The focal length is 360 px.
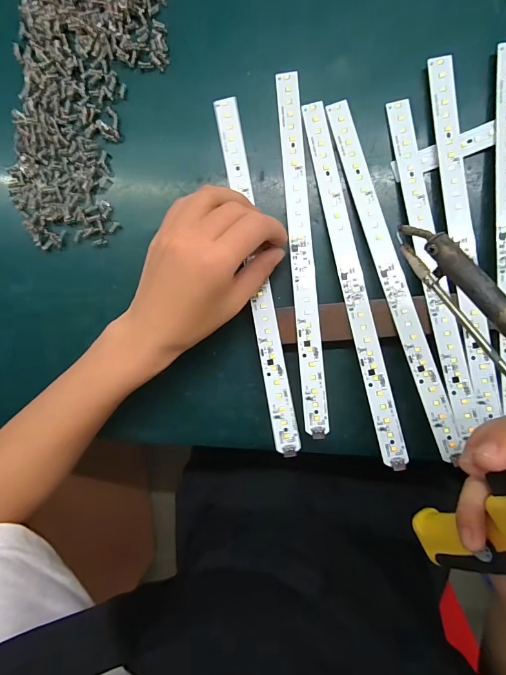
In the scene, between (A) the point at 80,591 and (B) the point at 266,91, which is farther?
(B) the point at 266,91

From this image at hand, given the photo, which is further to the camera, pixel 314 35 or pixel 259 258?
pixel 314 35

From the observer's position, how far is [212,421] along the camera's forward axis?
0.307 metres

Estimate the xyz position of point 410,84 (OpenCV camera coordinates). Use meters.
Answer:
(0.122, -0.196, 0.280)

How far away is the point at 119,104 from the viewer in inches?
11.96

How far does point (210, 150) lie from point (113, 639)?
330mm

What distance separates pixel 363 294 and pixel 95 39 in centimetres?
30.2

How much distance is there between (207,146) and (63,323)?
0.198 metres

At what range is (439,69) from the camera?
0.273 m

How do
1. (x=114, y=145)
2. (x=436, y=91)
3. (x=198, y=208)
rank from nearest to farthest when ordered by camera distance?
1. (x=198, y=208)
2. (x=436, y=91)
3. (x=114, y=145)

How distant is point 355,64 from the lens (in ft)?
0.936

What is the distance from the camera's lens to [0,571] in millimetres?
219

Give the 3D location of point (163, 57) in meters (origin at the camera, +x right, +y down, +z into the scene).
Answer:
(-0.074, -0.231, 0.298)

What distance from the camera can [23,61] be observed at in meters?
0.306

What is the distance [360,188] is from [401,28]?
0.415 ft

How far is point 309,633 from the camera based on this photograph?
22.6cm

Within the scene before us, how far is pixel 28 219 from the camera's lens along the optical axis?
1.018ft

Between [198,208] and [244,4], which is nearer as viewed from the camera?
[198,208]

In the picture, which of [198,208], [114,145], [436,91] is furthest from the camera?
[114,145]

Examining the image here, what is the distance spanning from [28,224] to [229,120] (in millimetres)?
191

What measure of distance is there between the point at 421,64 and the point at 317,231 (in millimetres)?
148

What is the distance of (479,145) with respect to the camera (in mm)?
274

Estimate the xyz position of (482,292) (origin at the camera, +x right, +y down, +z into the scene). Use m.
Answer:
(0.111, -0.022, 0.175)
